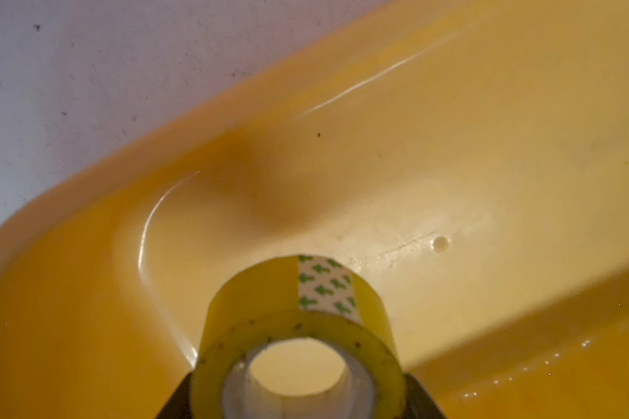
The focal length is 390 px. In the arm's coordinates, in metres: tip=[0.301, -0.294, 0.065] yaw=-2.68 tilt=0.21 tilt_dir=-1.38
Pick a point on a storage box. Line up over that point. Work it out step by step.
Storage box: at (518, 138)
Going straight down, the gripper lands at: (294, 383)
Error right in the picture ≈ 0.081 m
Error up in the picture ≈ 0.051 m
Picture right, in the arm's axes = (cos(yaw), sin(yaw)) = (cos(-2.68), sin(-2.68)) = (-0.895, -0.445)
Picture up, in the arm's axes = (-sin(yaw), cos(yaw)) = (0.445, -0.895)
Move = error right · picture right + error up · picture up = 0.081 · (-0.895, -0.445) + 0.051 · (0.445, -0.895) = (-0.050, -0.082) m
Target = tip + move = (0.301, -0.294) + (-0.050, -0.082) = (0.251, -0.376) m
Distance to move = √((-0.050)² + (-0.082)²) = 0.096 m
Already lined up (within 0.02 m)? 0.096 ≥ 0.02, so no
